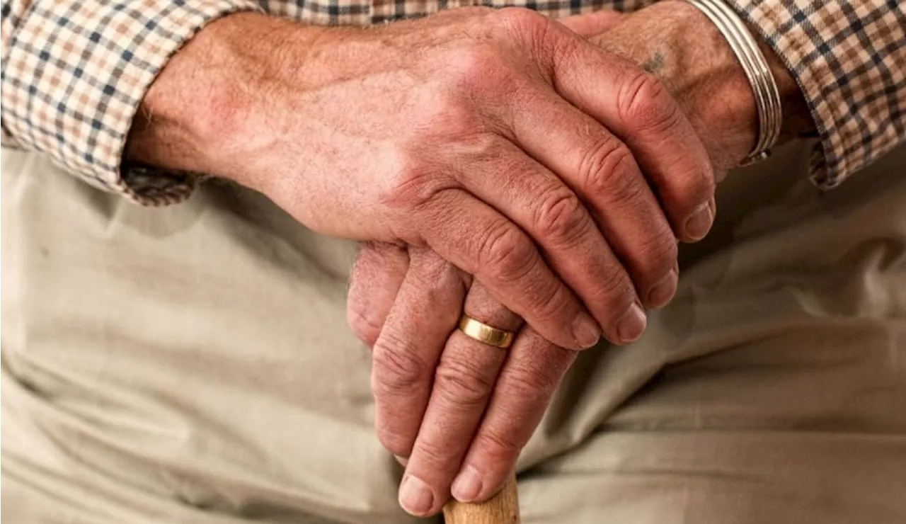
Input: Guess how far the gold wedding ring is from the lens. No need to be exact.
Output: About 0.57 meters
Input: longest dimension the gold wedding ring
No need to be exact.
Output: About 0.02 meters
